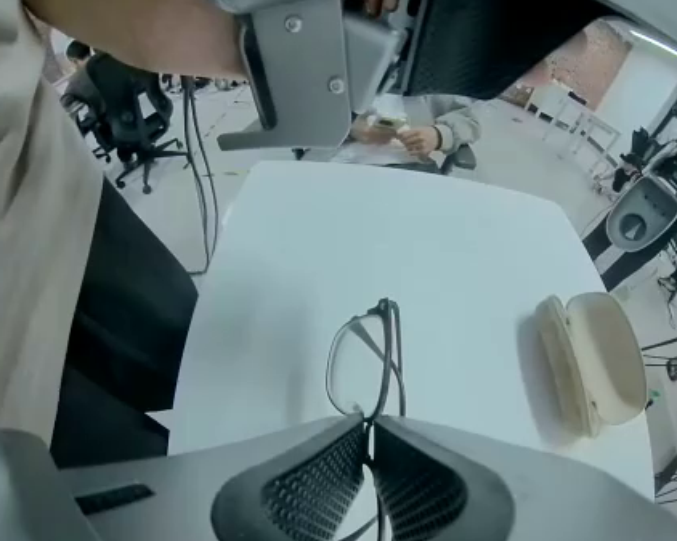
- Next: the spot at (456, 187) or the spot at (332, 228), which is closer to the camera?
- The spot at (332, 228).
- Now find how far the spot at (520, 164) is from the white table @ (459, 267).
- 113.5 in.
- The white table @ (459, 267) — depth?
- 11.4 in.
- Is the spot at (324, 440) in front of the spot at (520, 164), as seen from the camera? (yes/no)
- Yes.
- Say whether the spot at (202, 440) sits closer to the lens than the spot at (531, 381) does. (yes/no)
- Yes.
